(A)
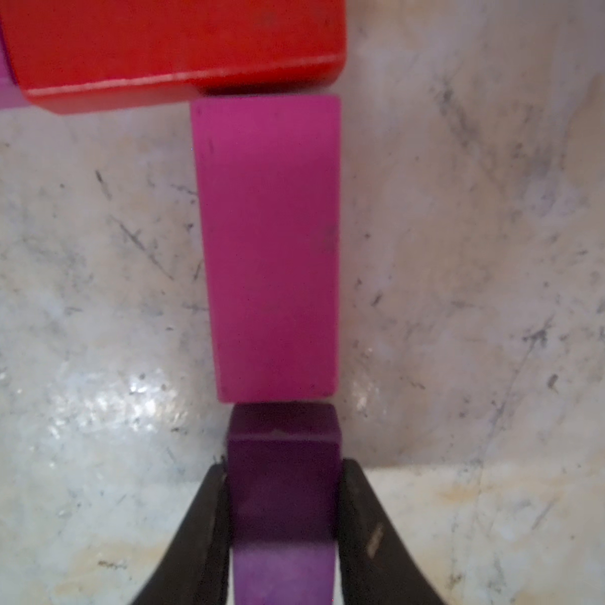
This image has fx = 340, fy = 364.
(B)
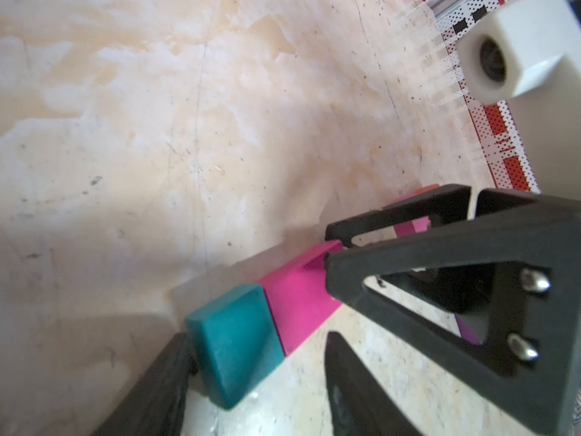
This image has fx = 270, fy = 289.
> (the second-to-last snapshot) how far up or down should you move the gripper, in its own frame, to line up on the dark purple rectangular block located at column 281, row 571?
Down: 2 cm
